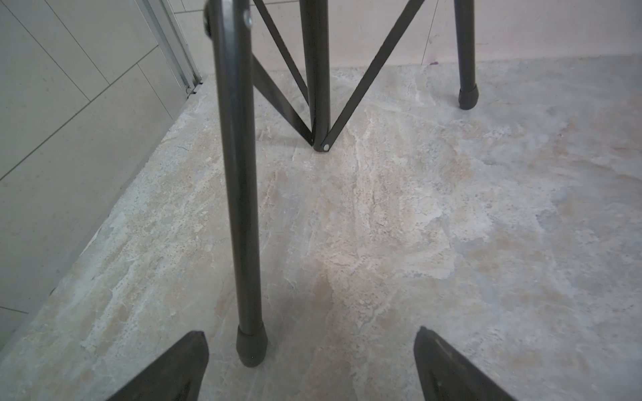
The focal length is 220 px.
**camera to the tripod leg seen at (x=241, y=225) distance pls
A rough figure will do.**
About 10 cm.

**How far is the point at (x=390, y=249) from me, looking through this camera? A rough figure will do.**
About 17 cm.

**Calculate the distance from the tripod leg seen at (x=241, y=225) to the point at (x=425, y=292). A rough figure will do.**
About 13 cm.

**Could you check which is nearer to the camera, the point at (x=425, y=292) or the point at (x=456, y=130)?**
The point at (x=425, y=292).

**I'm trying to figure out if the point at (x=535, y=280) or the point at (x=475, y=207) is closer to the camera. Which?**
The point at (x=535, y=280).

**In three-dimensional space, how far apart are the point at (x=127, y=368) and the point at (x=266, y=302)? A rough figure will do.**
About 10 cm.

